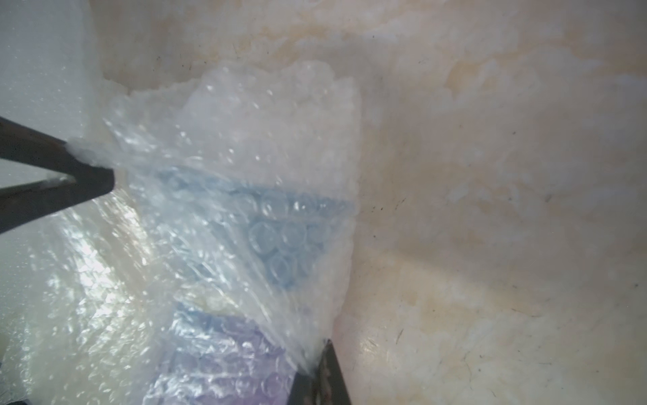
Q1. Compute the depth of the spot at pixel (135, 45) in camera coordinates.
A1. Approximately 7.7in.

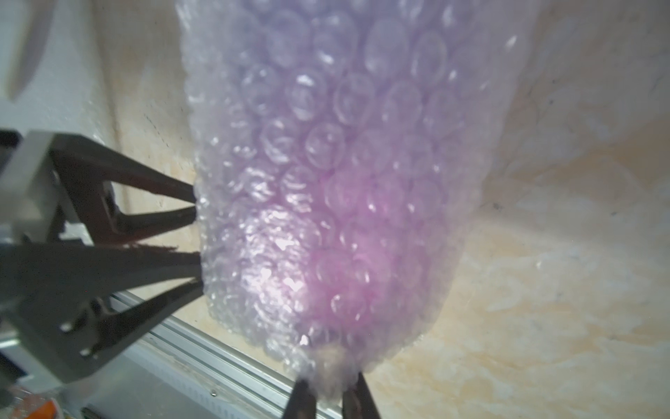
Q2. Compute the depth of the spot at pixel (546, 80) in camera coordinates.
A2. Approximately 4.3in.

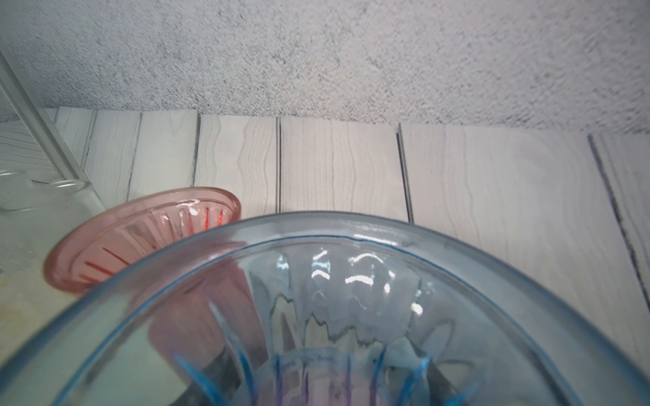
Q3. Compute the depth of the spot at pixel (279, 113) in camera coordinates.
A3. Approximately 10.2in.

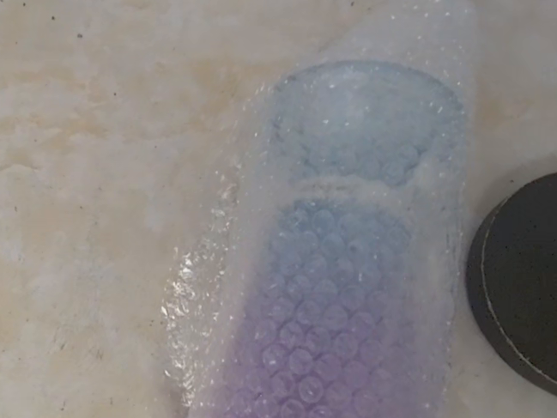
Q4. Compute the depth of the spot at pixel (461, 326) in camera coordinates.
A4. Approximately 13.4in.

